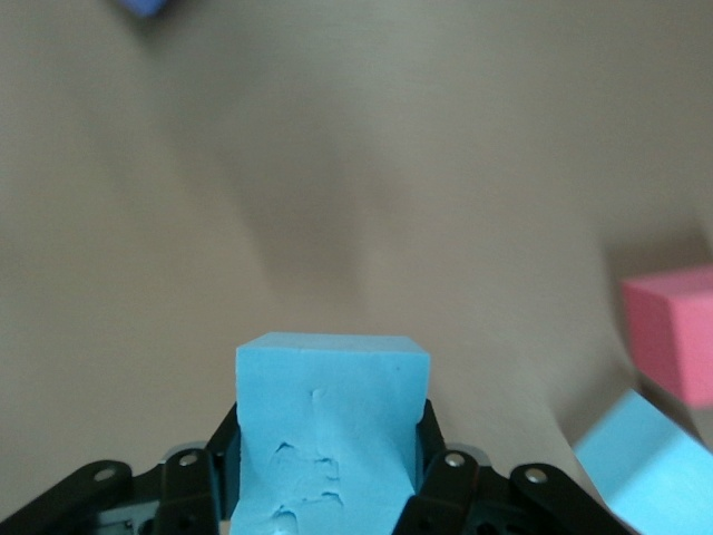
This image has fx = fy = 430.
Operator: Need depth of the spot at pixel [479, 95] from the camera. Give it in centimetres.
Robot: Approx. 27.8 centimeters
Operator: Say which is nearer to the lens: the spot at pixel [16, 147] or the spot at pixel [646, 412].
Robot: The spot at pixel [646, 412]
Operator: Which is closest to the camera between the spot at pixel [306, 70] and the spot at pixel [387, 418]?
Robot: The spot at pixel [387, 418]
